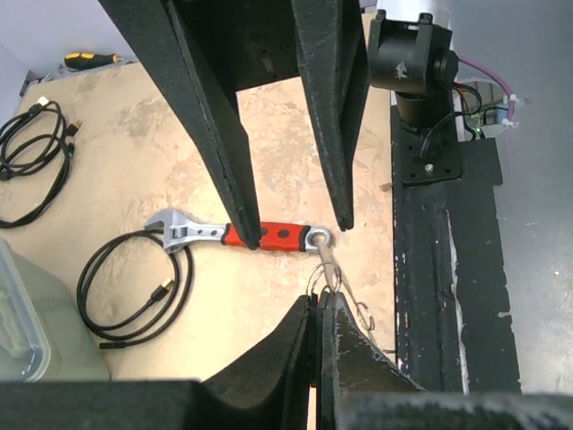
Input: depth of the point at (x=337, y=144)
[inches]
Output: Approx. 5.8 inches.
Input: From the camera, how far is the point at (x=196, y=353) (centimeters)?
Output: Approx. 50.7 centimeters.
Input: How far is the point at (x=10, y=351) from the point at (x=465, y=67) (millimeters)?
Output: Approx. 589 millimeters.
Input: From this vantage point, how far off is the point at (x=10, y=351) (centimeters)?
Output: Approx. 42.7 centimeters.
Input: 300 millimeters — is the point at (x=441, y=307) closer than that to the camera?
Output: No.
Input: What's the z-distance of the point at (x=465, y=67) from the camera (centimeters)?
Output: Approx. 55.6 centimeters.
